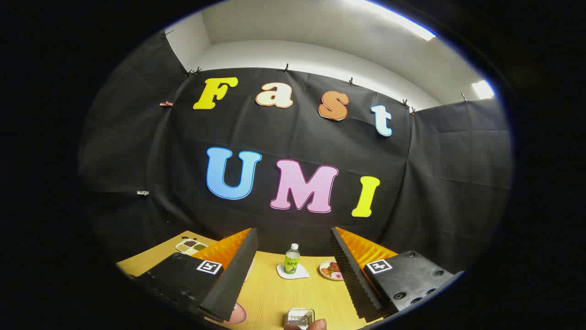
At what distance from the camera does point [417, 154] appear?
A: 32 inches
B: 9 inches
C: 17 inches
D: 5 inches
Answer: A: 32 inches
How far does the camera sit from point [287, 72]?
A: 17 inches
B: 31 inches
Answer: B: 31 inches
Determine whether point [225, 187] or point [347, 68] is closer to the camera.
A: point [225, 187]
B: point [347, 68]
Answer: A: point [225, 187]
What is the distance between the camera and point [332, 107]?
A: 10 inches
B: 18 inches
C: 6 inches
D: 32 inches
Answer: D: 32 inches
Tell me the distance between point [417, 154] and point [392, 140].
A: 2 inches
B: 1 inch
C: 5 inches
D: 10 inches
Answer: D: 10 inches
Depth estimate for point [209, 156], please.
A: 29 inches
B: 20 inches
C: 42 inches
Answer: A: 29 inches
